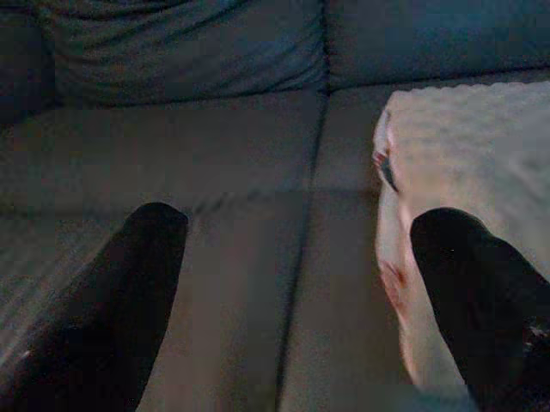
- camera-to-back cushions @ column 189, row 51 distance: 20.8 in.
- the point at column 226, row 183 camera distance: 13.7 in.
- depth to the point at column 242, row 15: 20.0 in.
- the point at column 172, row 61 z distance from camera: 21.1 in.
